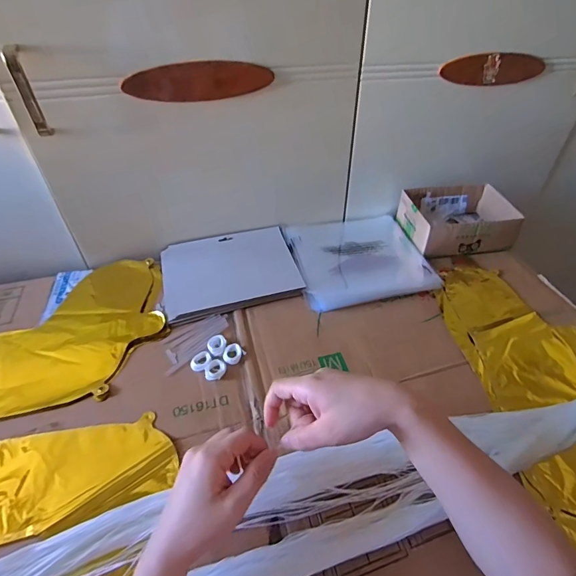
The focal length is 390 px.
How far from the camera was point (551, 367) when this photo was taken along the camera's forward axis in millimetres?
520

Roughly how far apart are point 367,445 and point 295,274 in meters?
0.288

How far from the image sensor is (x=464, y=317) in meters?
0.574

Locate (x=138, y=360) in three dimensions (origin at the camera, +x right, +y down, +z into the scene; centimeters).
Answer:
(-19.3, 9.2, 52.7)

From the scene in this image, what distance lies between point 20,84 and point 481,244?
0.705 metres

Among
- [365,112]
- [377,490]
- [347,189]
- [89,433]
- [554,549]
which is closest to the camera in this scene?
[554,549]

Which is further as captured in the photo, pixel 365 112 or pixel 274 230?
pixel 274 230

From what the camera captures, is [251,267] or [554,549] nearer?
[554,549]

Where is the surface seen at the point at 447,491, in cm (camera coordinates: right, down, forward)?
(13.9, 17.5, 33.6)

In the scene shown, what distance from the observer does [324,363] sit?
523 mm

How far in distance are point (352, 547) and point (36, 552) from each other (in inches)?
11.03

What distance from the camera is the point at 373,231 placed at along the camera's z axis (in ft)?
2.489

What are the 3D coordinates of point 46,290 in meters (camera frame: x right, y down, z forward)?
(-0.371, 0.001, 0.629)

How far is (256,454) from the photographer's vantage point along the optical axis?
34.5 cm

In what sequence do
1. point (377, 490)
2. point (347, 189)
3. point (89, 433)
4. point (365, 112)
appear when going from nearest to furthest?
1. point (377, 490)
2. point (89, 433)
3. point (365, 112)
4. point (347, 189)

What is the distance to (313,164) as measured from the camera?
68.9 centimetres

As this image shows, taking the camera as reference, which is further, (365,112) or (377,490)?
(365,112)

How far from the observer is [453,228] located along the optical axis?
624 mm

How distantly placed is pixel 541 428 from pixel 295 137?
0.563 meters

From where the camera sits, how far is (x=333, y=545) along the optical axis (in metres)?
0.386

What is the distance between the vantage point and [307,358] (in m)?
0.527

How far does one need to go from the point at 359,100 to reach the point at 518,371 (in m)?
0.465

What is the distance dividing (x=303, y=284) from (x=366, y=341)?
0.445ft
